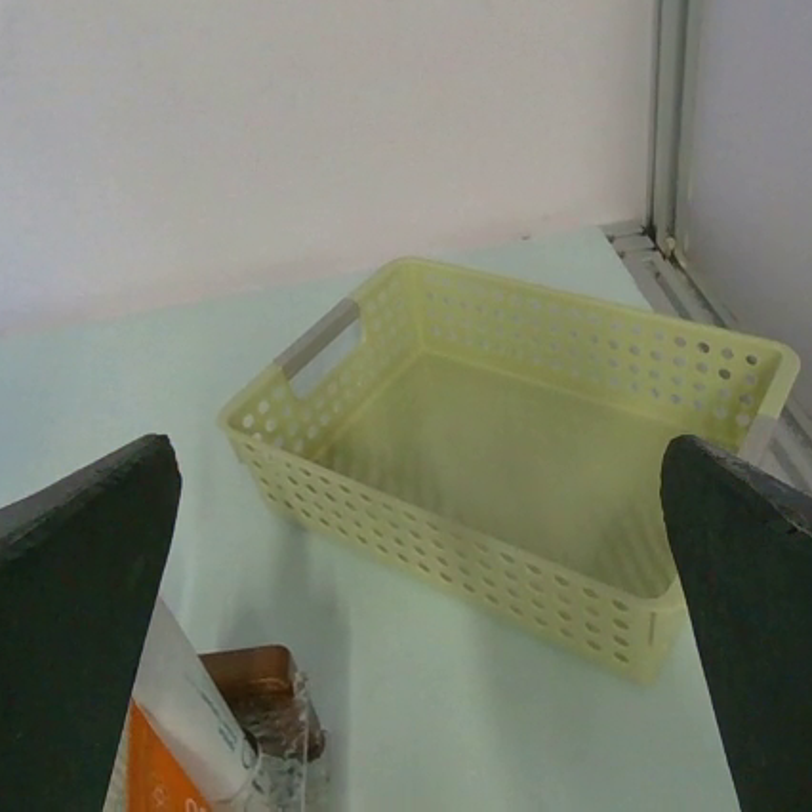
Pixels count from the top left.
how far the white tube at <178, 698> from gripper fingers
Use cm. Digits only.
19.8
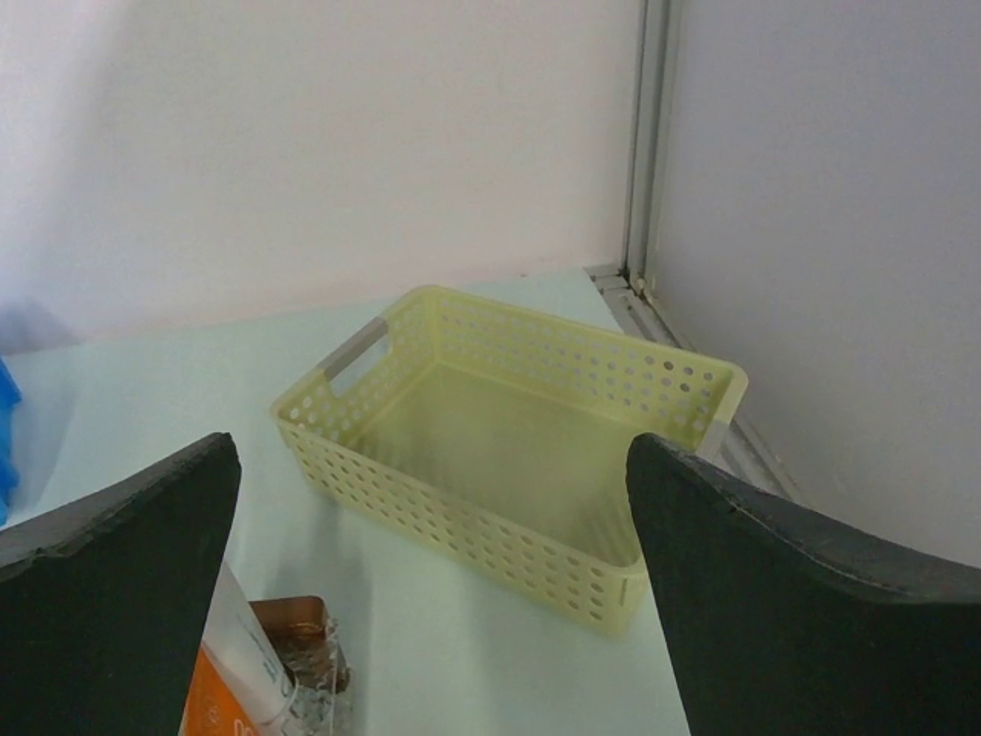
how far the white tube at <238, 647> from gripper fingers
Use cm. Digits only.
19.6
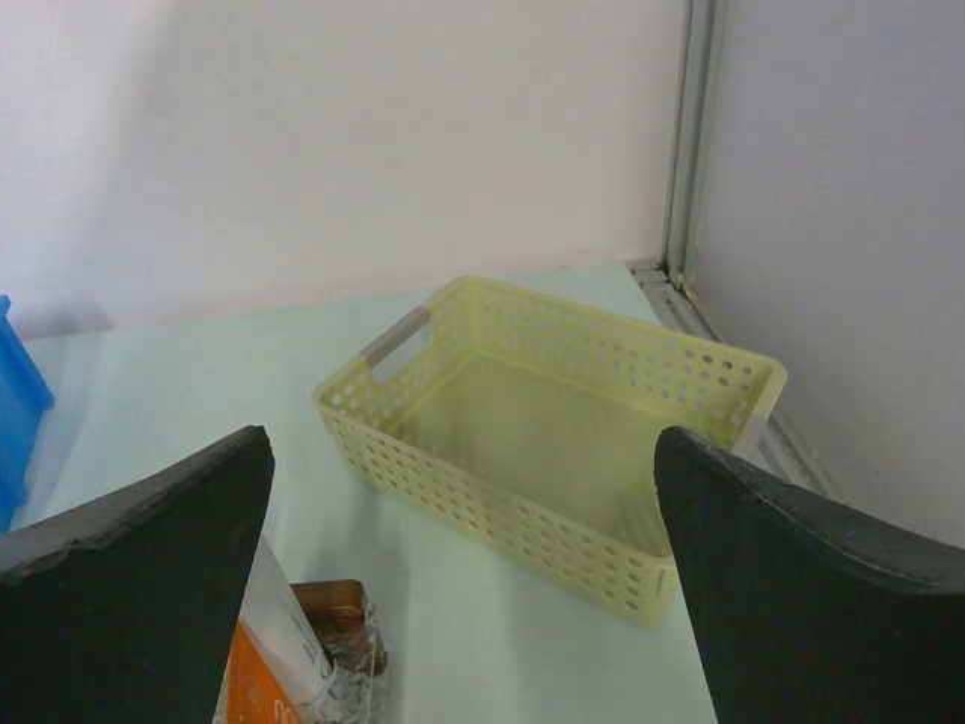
how far the white tube at <272, 617> from gripper fingers
Use cm. Digits only.
18.3
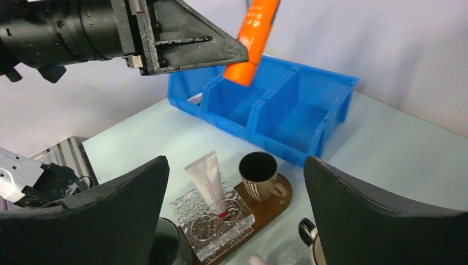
how far the white tube at <202, 170> from gripper fingers
Use cm. Digits only.
20.2
